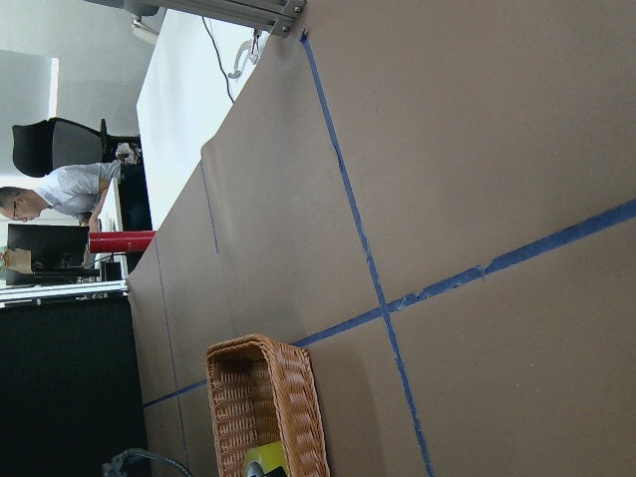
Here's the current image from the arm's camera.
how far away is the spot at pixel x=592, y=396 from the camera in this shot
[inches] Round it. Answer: 12
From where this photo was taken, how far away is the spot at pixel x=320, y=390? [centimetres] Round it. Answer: 57
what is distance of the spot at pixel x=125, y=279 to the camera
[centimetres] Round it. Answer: 151
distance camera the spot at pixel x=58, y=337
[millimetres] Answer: 1387
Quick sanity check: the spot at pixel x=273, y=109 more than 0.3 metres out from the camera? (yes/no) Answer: yes
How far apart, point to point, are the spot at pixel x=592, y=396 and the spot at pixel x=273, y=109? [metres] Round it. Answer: 0.50
